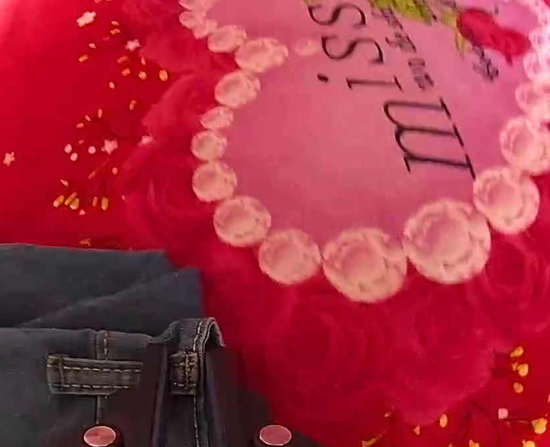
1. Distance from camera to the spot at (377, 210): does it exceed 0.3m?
no
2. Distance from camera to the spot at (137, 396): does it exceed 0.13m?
no
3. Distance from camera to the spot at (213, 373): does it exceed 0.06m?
yes
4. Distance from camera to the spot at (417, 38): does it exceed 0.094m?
yes
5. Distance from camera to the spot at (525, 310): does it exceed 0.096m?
yes
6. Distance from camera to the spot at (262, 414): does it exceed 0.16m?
no
